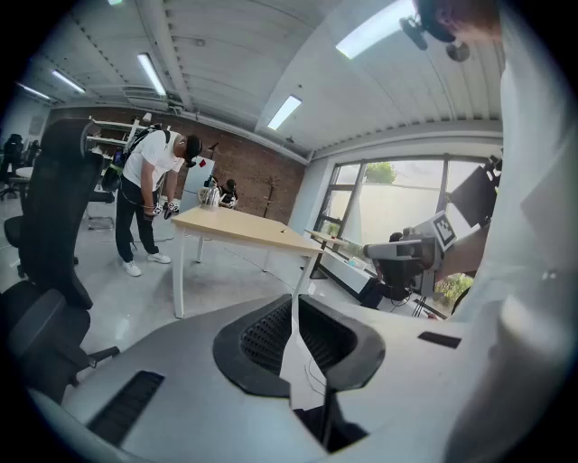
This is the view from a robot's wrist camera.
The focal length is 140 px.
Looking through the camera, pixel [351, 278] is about 196 centimeters away.
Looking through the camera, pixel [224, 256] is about 179 centimeters away.
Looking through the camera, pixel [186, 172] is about 260 centimeters away.
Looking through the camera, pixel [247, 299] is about 117 centimeters away.
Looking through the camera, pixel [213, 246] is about 195 centimeters away.
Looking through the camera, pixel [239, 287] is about 131 centimeters away.
